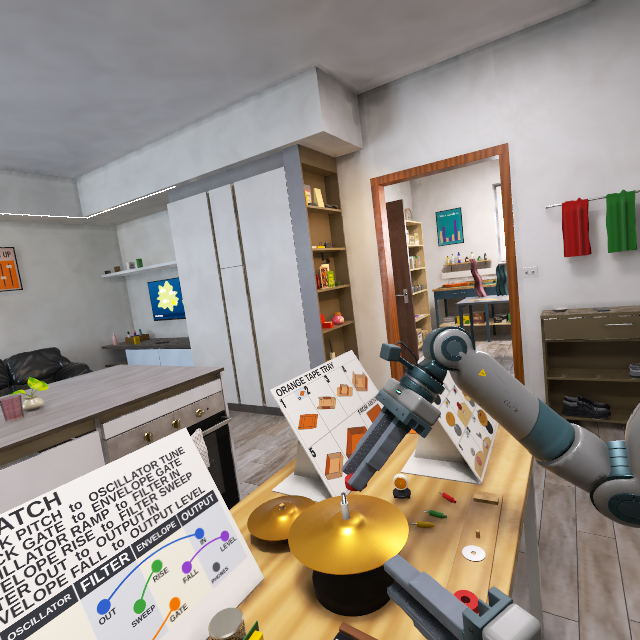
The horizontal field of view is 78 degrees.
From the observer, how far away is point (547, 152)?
2.92 metres

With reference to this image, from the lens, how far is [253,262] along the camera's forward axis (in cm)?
375.1

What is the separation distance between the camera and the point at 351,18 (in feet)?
8.22

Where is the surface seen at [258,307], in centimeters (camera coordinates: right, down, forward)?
(-59.5, -12.1, 381.1)

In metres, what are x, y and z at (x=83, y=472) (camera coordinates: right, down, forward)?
(-0.846, 0.546, 1.409)

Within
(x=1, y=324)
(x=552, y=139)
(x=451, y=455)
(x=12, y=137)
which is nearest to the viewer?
(x=451, y=455)

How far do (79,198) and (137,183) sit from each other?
1.22 meters

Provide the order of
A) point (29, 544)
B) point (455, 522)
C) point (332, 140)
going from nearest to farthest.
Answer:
point (29, 544), point (455, 522), point (332, 140)

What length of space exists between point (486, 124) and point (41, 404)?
3426 millimetres

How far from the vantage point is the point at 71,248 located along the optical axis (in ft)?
17.51

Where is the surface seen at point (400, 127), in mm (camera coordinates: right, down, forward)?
(705, -1687, 3451)

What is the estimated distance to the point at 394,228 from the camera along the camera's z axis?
13.384 feet

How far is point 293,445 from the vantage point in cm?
319.9

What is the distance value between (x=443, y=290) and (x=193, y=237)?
389.5 centimetres

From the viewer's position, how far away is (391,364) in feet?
12.65

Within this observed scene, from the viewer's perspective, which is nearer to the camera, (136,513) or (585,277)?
(136,513)

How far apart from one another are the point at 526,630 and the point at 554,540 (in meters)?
1.89

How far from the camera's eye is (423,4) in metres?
2.46

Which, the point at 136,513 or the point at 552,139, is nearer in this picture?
the point at 136,513

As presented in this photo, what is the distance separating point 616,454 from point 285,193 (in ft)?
10.52

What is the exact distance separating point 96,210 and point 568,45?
16.358 ft

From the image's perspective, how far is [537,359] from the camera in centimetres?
318.0

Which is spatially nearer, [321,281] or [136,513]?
[136,513]
